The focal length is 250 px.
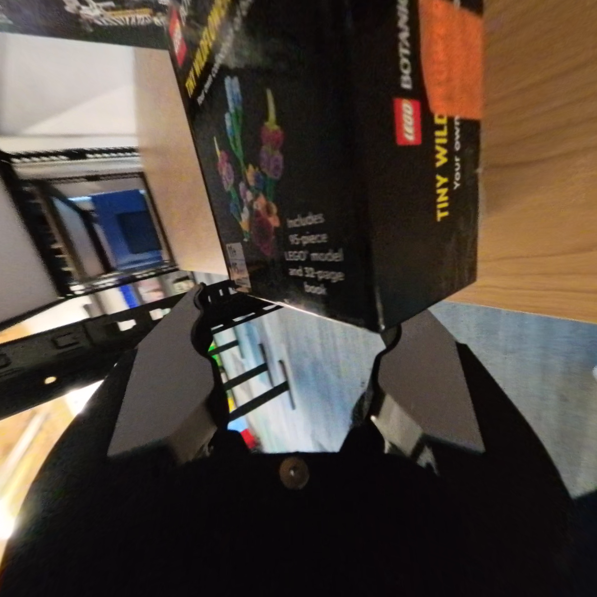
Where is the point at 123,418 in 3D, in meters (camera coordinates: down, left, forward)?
(0.031, 0.045, 0.064)

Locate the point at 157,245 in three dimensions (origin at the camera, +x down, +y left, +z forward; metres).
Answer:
(-0.386, 1.028, 1.821)

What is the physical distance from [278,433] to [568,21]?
390.5cm

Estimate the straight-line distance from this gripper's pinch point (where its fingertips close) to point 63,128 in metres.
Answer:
1.41

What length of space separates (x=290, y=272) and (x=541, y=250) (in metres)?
0.12

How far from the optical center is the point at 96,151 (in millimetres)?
1150

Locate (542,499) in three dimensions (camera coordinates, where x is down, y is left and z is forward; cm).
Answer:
(4.0, -4.8, 4.9)

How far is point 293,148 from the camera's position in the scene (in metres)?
0.07

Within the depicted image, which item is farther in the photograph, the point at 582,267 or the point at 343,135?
the point at 582,267

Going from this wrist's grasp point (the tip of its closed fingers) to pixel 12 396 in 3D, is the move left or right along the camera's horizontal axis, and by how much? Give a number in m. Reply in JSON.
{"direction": "left", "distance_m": 0.184}

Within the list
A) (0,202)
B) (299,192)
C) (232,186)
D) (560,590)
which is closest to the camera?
(560,590)

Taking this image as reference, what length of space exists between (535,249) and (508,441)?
0.360ft

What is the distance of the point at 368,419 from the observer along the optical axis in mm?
96

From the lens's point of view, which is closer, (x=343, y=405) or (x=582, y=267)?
(x=582, y=267)

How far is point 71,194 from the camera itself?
1.73 m

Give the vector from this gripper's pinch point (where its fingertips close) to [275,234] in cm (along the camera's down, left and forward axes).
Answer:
(-1.1, 0.7, -5.9)

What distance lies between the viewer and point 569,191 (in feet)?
0.35

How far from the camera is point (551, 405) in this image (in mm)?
708

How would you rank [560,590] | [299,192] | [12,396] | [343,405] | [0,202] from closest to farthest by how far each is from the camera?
[560,590], [299,192], [12,396], [0,202], [343,405]

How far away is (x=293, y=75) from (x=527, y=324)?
2.970 feet

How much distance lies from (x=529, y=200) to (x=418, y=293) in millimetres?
98

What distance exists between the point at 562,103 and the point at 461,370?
119mm

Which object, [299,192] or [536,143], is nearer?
[299,192]

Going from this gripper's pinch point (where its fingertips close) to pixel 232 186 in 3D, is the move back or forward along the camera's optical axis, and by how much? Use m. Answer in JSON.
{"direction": "back", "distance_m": 0.043}

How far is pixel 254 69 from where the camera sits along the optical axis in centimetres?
7.6

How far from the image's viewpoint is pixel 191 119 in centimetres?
12.2

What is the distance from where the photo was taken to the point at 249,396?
13.489 feet
